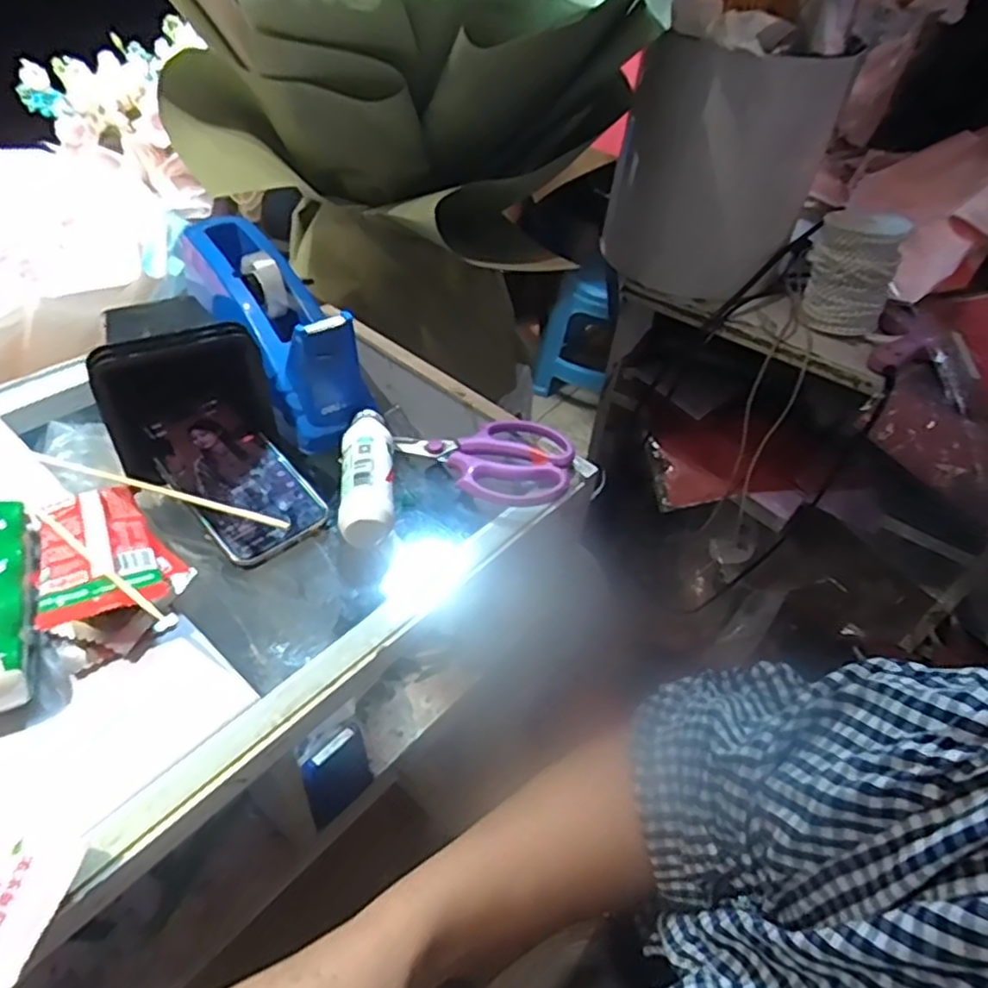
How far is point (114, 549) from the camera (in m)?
0.404
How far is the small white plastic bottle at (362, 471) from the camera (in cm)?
48.3
